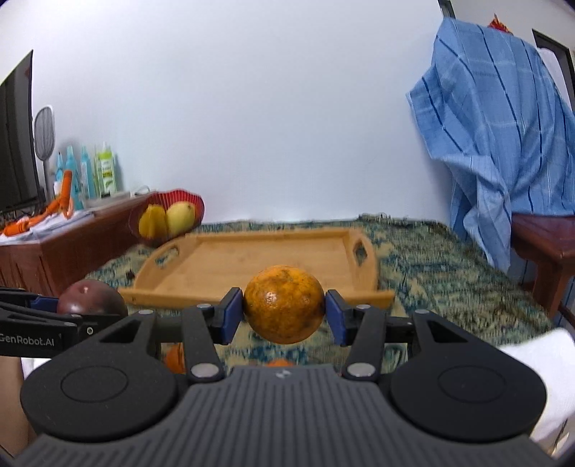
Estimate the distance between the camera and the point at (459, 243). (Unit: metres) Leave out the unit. 0.48
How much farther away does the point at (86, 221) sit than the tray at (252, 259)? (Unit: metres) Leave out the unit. 0.08
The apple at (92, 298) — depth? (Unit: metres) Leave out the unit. 0.16
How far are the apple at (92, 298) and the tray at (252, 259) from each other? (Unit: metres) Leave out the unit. 0.31
